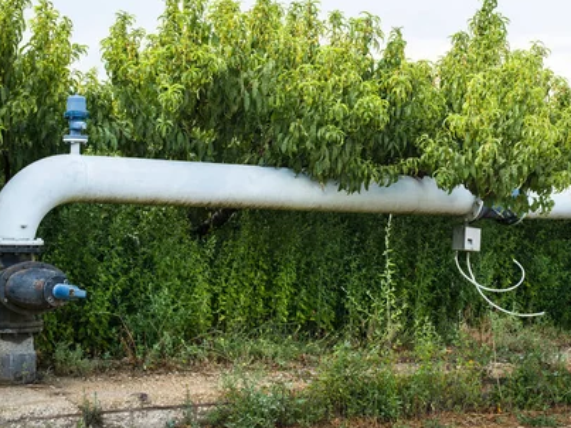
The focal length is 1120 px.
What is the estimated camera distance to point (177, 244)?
9433mm

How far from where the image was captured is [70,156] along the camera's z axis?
8213 millimetres

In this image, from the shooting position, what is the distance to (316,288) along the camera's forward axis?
1014 centimetres

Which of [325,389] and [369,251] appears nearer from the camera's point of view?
[325,389]

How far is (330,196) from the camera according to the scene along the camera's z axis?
948 centimetres

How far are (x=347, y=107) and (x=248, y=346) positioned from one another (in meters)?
2.12

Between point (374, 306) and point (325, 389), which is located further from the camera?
point (374, 306)

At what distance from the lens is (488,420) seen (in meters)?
8.33

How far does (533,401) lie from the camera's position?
868 centimetres

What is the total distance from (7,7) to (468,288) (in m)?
5.13

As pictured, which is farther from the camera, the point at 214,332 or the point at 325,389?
the point at 214,332

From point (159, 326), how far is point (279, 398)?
6.27 ft

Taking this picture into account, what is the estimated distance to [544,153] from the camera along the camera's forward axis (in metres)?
9.35

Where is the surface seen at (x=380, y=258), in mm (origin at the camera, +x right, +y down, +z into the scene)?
(891, 419, 10507)

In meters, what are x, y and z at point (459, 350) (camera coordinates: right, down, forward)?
(1.50, 1.18, 9.61)

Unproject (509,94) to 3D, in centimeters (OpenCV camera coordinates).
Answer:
(187, -100, 937)

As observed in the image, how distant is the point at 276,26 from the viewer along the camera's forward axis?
9403 millimetres

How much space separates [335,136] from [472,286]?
114 inches

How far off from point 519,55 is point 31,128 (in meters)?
4.17

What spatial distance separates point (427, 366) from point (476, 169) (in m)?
1.88

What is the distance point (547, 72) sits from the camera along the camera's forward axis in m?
10.8
